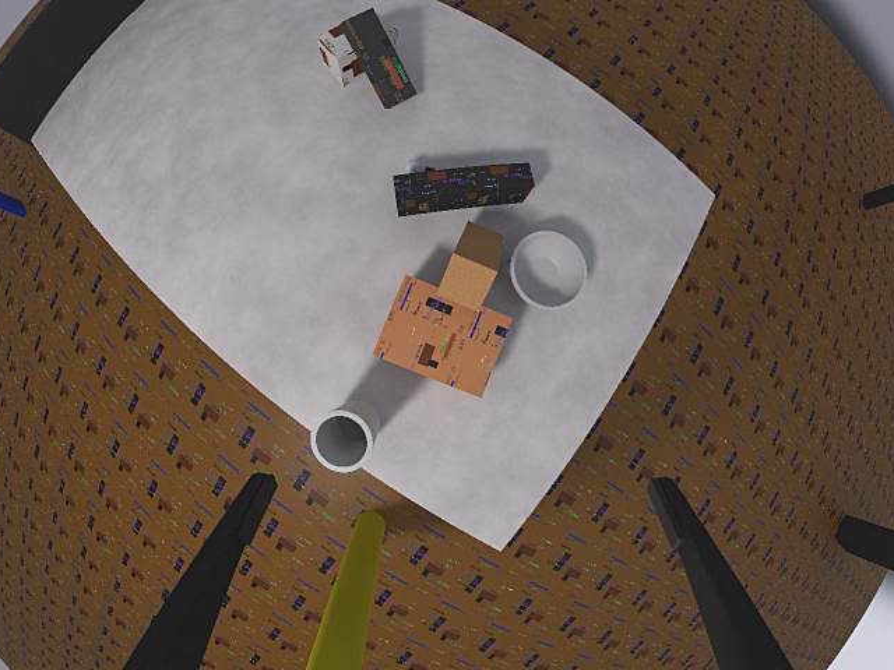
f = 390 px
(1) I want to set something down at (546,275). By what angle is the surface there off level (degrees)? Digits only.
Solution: 0
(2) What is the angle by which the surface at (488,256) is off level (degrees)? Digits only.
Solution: 49
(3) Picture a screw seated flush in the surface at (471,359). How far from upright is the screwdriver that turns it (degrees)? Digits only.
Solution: 0
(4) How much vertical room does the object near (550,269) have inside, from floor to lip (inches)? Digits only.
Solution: 1.3
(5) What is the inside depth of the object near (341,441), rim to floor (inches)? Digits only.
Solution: 3.6
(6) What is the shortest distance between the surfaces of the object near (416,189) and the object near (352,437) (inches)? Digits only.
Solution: 8.4
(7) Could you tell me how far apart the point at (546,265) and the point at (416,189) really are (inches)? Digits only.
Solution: 6.9
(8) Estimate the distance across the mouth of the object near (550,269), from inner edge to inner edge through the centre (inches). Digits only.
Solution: 3.2
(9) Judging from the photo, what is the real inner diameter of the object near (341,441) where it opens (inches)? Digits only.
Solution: 1.9
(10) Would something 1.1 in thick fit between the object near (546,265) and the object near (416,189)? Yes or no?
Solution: Yes
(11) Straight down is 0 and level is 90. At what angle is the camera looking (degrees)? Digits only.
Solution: 5
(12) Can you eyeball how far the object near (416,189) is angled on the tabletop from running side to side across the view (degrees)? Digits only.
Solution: 9
